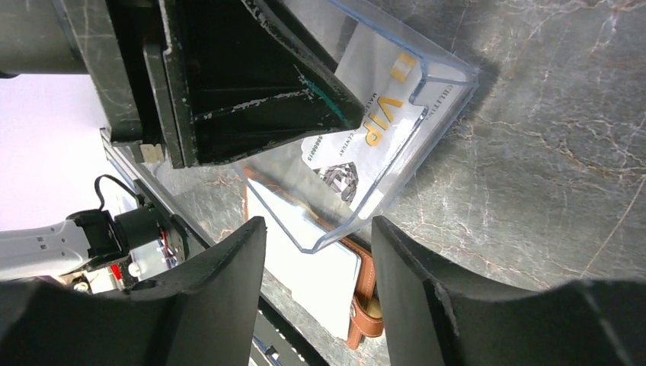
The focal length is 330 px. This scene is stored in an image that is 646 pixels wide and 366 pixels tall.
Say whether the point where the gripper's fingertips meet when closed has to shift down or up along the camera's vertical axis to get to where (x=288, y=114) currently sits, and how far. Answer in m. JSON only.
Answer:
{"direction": "up", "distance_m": 0.047}

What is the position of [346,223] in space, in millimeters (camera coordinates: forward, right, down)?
(232, 17, 28)

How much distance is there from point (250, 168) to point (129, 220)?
338 mm

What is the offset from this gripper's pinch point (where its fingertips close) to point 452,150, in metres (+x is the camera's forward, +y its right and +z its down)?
(0.014, 0.066, -0.034)

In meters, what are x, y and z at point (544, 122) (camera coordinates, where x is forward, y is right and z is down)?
(0.132, 0.090, -0.025)

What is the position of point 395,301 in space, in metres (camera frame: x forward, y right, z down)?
(0.100, 0.023, 0.036)

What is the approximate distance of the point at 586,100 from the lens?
0.396 feet

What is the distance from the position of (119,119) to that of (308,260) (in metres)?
0.189

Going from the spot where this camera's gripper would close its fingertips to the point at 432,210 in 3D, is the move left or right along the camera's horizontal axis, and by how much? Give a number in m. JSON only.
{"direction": "right", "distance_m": 0.063}

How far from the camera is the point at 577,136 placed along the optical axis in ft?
0.414

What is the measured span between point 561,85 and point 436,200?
0.254 ft

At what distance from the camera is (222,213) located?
1.280 feet

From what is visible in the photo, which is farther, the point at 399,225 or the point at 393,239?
the point at 399,225

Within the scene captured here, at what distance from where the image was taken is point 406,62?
16.2cm

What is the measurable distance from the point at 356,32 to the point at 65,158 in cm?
76.1

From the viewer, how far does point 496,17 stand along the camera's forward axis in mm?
133

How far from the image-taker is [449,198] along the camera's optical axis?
0.569 feet

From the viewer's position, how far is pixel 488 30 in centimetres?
13.6

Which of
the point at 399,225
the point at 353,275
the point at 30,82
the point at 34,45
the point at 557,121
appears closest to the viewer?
the point at 34,45

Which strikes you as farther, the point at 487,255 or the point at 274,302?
the point at 274,302

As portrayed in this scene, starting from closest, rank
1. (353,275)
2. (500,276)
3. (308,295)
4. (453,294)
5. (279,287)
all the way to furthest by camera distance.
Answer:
(453,294), (500,276), (353,275), (308,295), (279,287)

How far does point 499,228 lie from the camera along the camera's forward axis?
6.26 inches

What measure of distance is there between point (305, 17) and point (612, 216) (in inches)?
7.39

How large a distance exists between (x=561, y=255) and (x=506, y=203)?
0.101ft

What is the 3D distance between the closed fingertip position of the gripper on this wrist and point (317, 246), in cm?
10.6

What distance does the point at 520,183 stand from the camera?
146 mm

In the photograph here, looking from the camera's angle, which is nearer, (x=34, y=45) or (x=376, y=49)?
(x=34, y=45)
